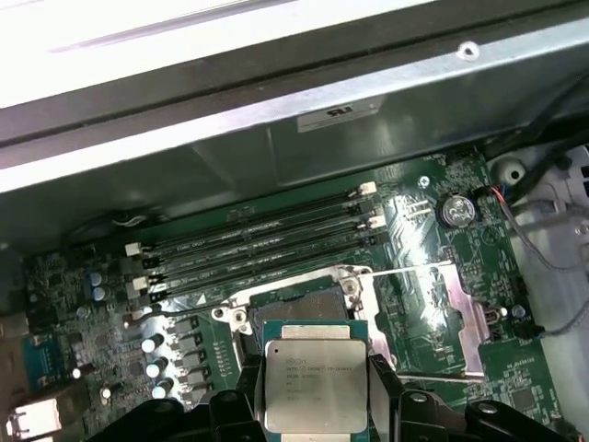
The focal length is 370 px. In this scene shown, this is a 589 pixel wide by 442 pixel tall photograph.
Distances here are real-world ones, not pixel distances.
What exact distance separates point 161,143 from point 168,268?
156mm

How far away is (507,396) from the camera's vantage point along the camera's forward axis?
0.735ft

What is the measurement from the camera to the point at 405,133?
179 millimetres

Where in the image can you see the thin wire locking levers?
[405,269]

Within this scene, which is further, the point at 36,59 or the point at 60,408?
the point at 36,59

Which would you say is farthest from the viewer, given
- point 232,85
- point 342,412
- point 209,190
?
point 209,190

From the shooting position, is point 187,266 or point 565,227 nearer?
point 187,266

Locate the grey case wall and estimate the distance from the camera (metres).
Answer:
(322, 148), 0.166 metres

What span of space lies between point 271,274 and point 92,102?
0.523ft

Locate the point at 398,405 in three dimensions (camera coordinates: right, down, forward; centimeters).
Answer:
(3.1, 5.4, 10.8)

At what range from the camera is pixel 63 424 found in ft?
0.638

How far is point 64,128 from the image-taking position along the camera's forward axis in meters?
0.082

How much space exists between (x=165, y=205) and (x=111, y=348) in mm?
98

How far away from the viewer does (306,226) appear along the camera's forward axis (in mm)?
228

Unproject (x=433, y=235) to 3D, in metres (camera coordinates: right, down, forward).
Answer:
(0.088, 0.006, 0.231)

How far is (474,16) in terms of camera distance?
84mm

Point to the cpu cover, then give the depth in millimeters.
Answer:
(465,314), 178 millimeters

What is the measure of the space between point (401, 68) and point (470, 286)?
18.5cm

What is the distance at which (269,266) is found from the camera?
226 millimetres

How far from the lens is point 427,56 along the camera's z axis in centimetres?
8.4
